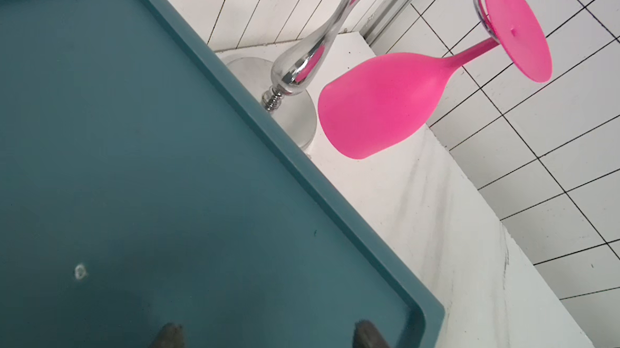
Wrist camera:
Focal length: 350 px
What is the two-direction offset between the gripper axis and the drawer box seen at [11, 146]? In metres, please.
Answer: 0.079 left, 0.035 up
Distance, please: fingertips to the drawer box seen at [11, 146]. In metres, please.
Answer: 0.093
